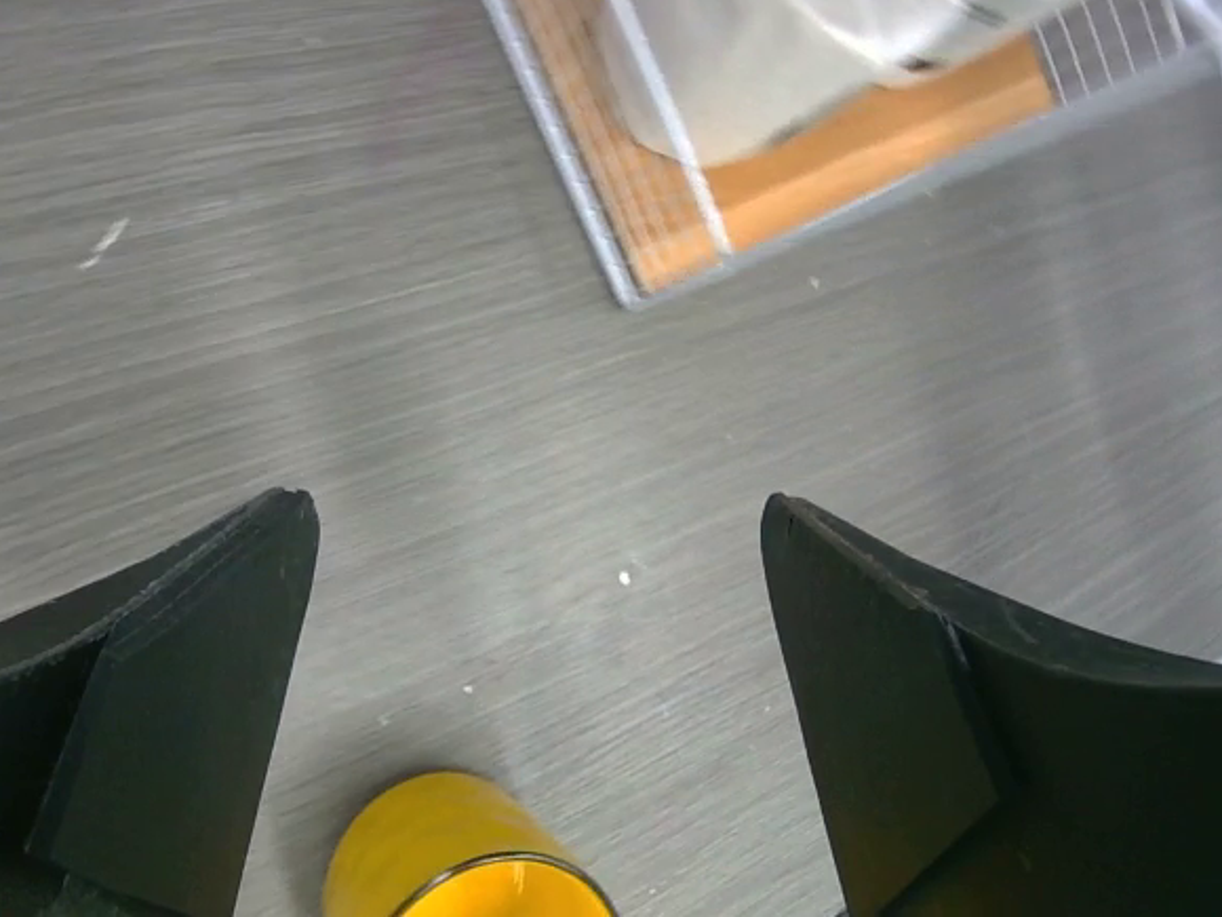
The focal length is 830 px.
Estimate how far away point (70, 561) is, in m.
0.280
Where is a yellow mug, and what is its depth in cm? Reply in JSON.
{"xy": [443, 844], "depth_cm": 25.2}
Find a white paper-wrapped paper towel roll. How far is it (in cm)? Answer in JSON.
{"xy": [776, 9], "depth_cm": 27.3}
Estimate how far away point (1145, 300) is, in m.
0.498
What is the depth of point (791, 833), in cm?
37.9
